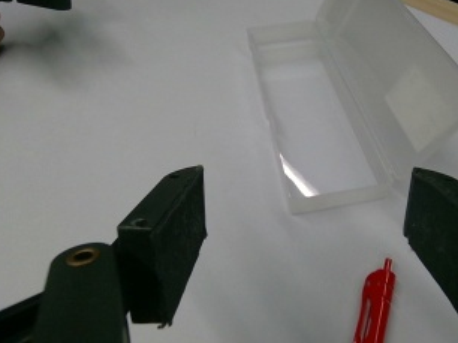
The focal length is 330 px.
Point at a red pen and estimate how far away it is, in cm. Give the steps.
Position in the image: (380, 279)
Endpoints: (363, 298), (389, 303)
Span in the image = sqrt((389 - 363)^2 + (303 - 298)^2) = 26 px
Real span: about 1.4 cm
Distance from the camera = focal length * real span / span in the image = 330 * 1.4 / 26 = 17.8 cm
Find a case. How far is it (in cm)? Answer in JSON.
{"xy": [347, 75], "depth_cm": 31.0}
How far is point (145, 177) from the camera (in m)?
0.245
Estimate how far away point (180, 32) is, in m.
0.372
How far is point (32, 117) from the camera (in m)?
0.290
